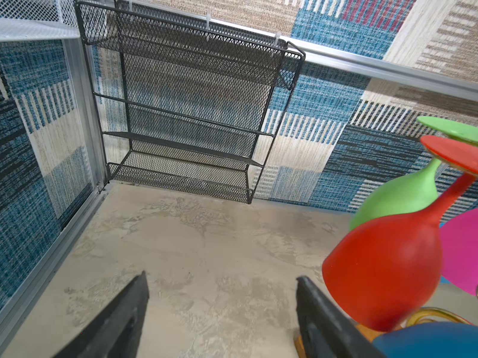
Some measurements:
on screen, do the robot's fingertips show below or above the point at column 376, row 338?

above

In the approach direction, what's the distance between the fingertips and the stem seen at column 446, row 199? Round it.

7 centimeters

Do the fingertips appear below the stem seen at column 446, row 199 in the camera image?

yes

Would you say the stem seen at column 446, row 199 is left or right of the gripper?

right

